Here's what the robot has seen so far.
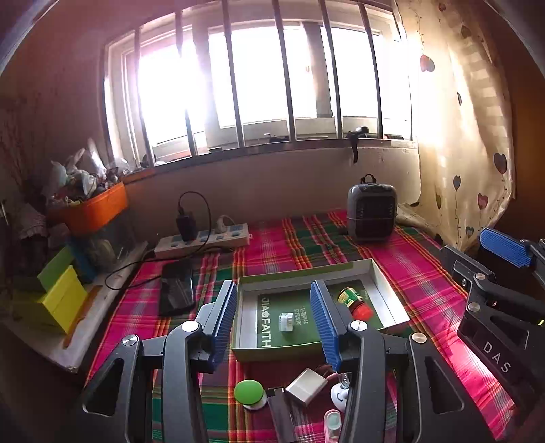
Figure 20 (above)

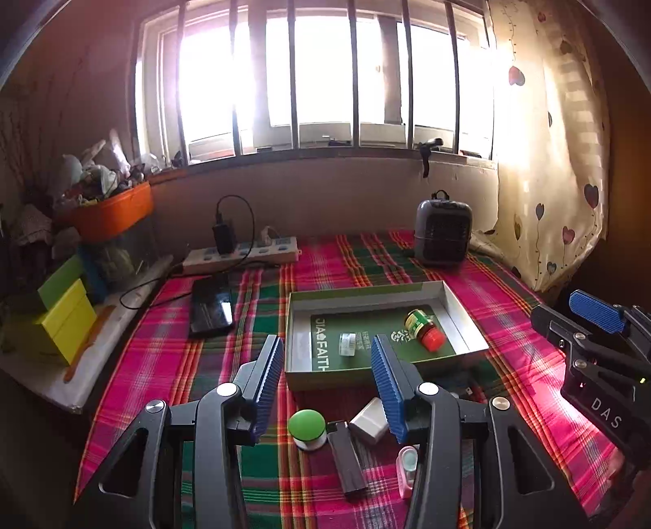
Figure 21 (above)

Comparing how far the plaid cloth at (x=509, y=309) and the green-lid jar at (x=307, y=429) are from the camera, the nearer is the green-lid jar.
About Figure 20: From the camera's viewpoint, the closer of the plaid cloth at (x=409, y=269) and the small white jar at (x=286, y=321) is the small white jar.
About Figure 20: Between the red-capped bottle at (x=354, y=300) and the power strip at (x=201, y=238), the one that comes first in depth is the red-capped bottle.
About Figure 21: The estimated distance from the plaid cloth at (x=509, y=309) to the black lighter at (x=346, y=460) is 361 mm.
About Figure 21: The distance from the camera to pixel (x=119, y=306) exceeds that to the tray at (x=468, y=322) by 100 mm.
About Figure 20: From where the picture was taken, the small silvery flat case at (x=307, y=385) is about 190 mm away.
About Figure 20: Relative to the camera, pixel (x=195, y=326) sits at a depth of 74 mm.
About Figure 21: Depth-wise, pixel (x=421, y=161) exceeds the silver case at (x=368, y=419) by 340 mm.
